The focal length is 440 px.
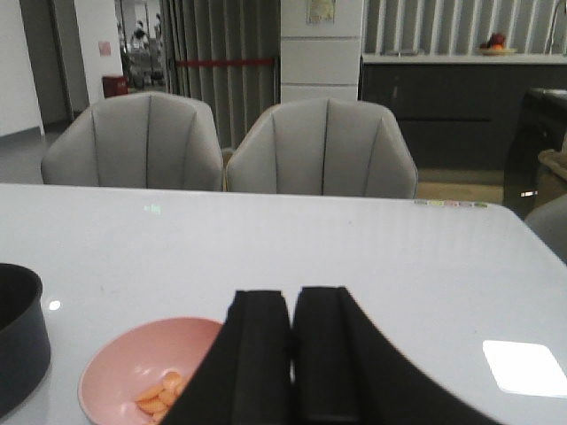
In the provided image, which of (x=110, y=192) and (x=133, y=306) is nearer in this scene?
(x=133, y=306)

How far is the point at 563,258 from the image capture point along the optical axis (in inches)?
28.82

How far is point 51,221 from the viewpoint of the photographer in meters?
0.789

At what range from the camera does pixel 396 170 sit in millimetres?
1063

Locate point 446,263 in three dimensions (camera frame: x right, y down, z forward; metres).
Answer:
(0.242, 0.090, 0.642)

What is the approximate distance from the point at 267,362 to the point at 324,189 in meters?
1.134

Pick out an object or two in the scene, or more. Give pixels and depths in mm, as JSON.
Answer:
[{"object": "ham", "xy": [159, 395], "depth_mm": 385}, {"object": "bowl", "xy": [123, 362], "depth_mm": 380}]

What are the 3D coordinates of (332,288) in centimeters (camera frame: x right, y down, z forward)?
(1.3, 2.2, 11.3)

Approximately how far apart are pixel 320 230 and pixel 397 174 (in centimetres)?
39.5

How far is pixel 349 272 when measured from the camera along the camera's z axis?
2.025 feet

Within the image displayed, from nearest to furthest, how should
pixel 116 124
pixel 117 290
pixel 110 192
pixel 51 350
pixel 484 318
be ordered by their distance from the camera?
pixel 51 350
pixel 484 318
pixel 117 290
pixel 110 192
pixel 116 124

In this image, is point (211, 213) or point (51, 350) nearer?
point (51, 350)

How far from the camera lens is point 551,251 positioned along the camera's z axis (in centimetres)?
67.9

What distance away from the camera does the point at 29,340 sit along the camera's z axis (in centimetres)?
38.3

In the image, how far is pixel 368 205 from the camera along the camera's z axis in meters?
0.862

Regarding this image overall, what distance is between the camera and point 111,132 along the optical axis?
1237 mm

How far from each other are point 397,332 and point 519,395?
12.8cm

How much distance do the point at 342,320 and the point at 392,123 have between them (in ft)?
3.561
